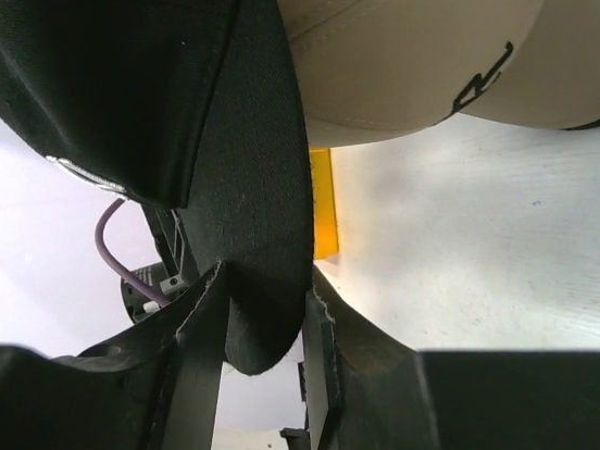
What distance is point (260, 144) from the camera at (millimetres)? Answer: 125 millimetres.
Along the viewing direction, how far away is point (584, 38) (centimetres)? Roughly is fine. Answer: 20 centimetres.
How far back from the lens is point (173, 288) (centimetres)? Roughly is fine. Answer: 33 centimetres.
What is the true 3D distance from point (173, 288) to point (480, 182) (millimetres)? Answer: 271 millimetres.
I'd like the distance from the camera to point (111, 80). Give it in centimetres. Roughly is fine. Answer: 12 centimetres.
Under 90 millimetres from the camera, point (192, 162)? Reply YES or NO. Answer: NO.
